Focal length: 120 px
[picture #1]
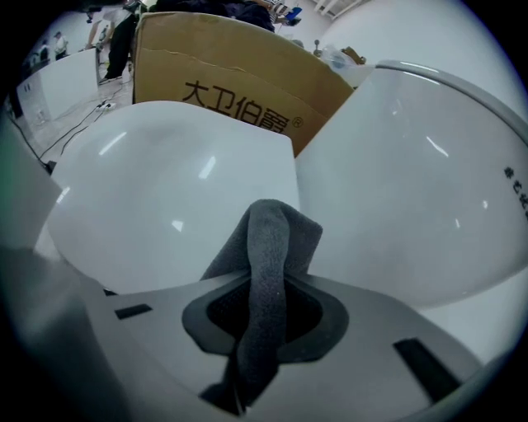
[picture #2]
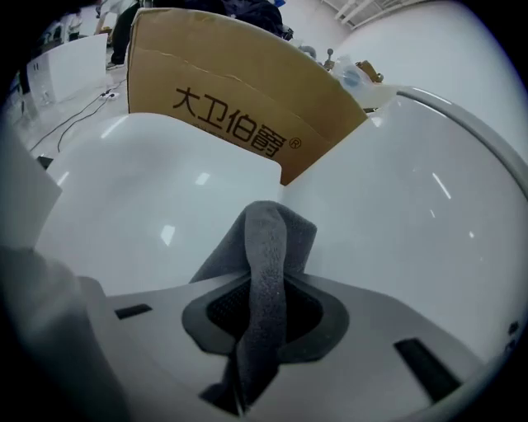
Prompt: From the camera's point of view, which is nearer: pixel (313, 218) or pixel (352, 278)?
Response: Pixel (352, 278).

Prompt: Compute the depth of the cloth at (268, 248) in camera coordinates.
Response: 0.097 metres.

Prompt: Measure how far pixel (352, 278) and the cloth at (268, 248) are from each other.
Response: 0.085 metres.

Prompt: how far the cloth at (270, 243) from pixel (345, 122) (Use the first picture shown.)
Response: 0.250 metres.

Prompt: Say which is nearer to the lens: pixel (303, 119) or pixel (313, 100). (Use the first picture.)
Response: Pixel (313, 100).

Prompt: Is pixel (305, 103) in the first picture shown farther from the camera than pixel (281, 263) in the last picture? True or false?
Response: True.

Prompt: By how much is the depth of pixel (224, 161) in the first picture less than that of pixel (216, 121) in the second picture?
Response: 0.090 metres.

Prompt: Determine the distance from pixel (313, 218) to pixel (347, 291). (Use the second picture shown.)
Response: 0.126 metres.

